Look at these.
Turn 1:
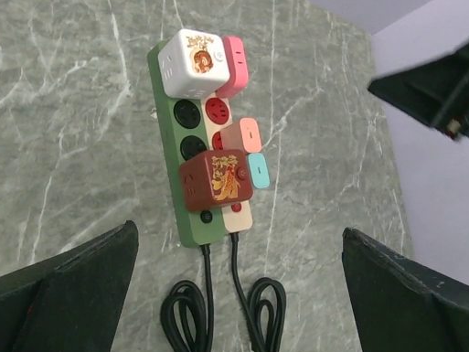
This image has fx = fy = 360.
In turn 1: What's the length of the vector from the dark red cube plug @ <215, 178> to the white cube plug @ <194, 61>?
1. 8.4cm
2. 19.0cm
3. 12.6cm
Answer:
3. 12.6cm
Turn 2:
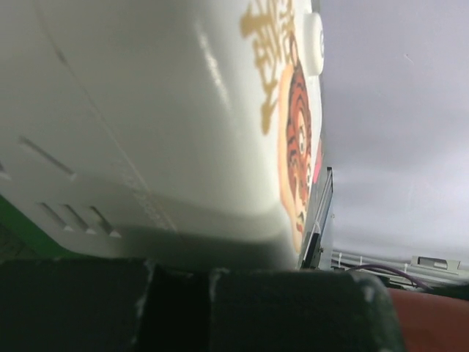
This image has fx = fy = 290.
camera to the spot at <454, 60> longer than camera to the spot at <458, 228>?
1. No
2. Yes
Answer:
1. No
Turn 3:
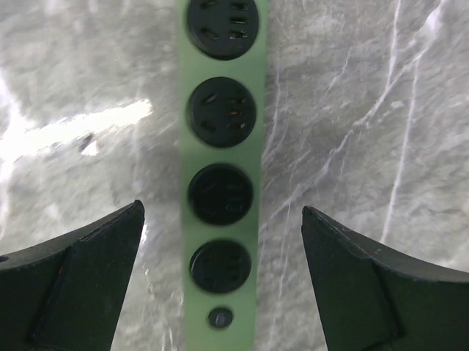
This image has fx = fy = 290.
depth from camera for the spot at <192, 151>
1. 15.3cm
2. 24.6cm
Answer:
1. 15.3cm
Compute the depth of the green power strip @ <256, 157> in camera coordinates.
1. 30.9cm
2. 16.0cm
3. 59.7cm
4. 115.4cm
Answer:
2. 16.0cm
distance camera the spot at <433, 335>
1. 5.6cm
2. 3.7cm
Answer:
1. 5.6cm
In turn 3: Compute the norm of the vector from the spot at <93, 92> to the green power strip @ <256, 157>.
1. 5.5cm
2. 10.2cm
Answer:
2. 10.2cm
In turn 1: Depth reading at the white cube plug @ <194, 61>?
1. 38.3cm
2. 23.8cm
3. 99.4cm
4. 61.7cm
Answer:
1. 38.3cm
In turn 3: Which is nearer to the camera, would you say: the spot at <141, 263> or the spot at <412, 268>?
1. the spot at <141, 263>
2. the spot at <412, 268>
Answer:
2. the spot at <412, 268>
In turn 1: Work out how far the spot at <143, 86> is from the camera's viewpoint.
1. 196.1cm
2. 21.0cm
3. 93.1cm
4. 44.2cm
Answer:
4. 44.2cm
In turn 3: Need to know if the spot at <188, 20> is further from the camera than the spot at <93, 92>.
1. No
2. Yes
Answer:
1. No
